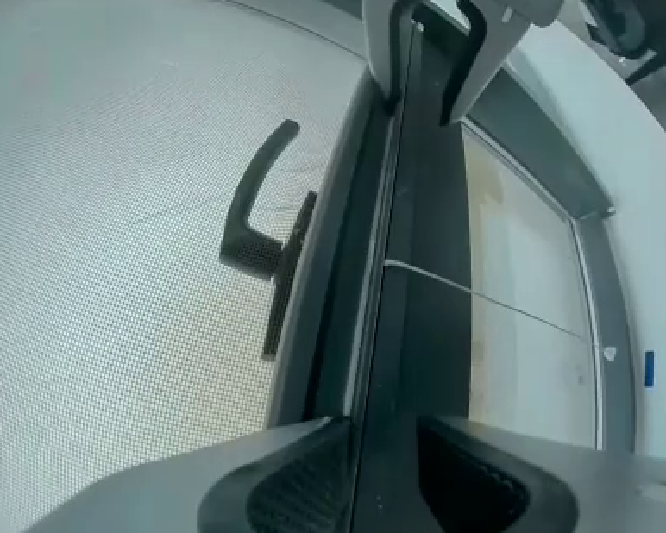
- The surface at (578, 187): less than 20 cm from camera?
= No.
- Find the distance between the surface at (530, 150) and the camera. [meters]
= 0.406
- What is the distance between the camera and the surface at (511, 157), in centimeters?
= 42.9
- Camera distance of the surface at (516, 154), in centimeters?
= 42.2
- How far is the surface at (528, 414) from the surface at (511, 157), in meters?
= 0.481
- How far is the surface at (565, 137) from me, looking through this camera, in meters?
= 0.355
